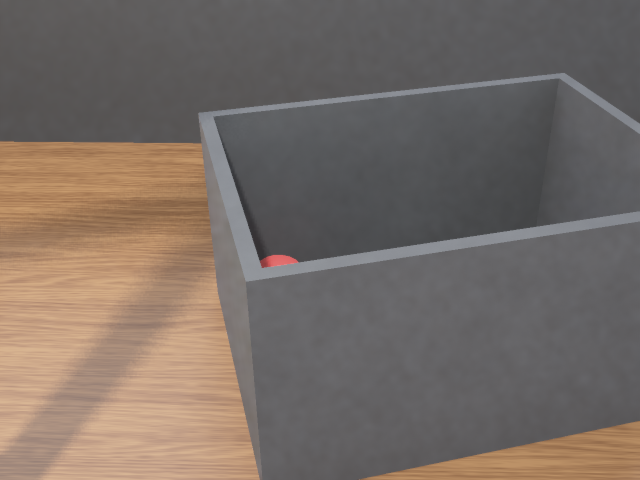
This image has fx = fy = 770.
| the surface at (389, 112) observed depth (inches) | 31.5 |
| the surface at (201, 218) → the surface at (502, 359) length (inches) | 20.6 |
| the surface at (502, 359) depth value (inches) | 24.3 |
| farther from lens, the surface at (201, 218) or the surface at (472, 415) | surface at (201, 218) |
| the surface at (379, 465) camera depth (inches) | 25.5 |
